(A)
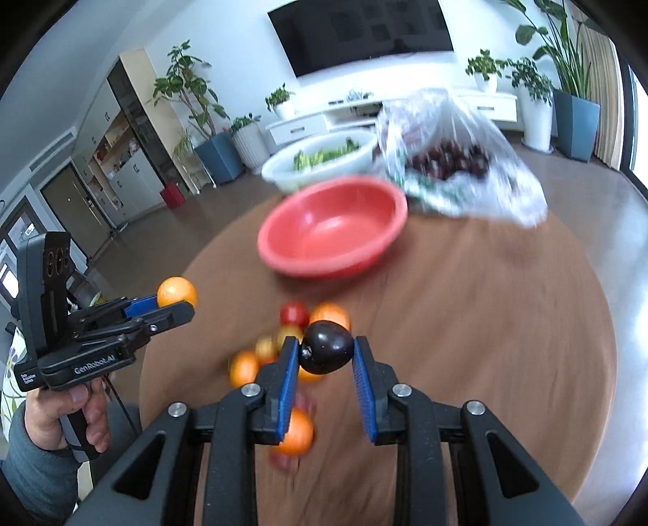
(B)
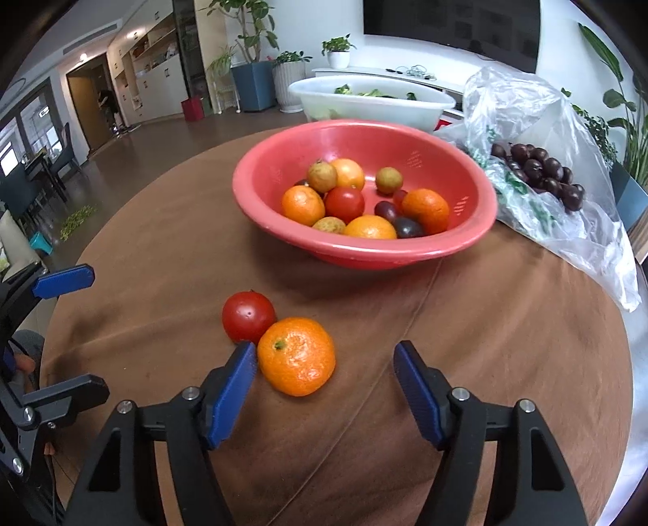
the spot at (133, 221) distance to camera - 237 millimeters.
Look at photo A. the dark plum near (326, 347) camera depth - 110 millimeters.
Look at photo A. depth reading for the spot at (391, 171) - 332 millimeters.
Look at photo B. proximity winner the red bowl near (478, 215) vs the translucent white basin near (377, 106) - The red bowl.
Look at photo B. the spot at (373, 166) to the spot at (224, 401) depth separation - 163 millimeters.
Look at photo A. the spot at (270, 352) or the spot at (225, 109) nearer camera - The spot at (270, 352).
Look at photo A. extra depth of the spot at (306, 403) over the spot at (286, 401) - 120 millimeters.
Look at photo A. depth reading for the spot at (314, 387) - 221 millimeters.
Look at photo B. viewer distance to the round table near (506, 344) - 133 millimeters.
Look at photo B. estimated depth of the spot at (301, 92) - 225 millimeters.
